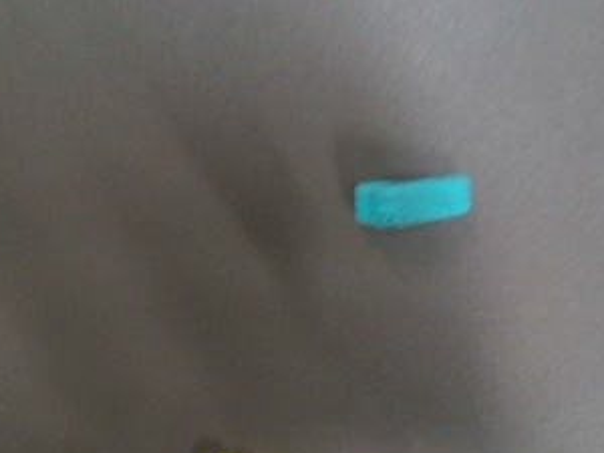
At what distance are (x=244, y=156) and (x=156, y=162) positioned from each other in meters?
0.02

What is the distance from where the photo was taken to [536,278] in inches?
7.58

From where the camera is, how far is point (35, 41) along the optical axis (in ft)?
0.59

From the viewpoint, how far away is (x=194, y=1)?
7.01 inches

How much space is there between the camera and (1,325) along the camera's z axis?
197 mm

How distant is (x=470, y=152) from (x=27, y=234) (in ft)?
0.36

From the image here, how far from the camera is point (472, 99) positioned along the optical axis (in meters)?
0.18

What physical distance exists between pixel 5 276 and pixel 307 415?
0.276 feet

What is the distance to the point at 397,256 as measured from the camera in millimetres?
192

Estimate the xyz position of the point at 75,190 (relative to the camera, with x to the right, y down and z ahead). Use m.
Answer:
(-0.055, -0.009, 0.188)

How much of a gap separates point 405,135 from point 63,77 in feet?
0.27

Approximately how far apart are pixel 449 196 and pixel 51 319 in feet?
0.34

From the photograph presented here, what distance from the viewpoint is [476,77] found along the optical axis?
0.18m

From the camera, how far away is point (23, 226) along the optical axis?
0.19 m

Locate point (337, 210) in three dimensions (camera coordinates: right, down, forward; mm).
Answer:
(8, -4, 189)

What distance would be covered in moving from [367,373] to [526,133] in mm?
71

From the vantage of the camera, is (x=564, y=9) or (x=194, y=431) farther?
(x=194, y=431)

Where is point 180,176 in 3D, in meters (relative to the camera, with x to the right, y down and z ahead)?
(-0.029, -0.012, 0.187)

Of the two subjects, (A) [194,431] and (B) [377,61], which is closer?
(B) [377,61]

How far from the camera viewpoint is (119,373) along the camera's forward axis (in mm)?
200
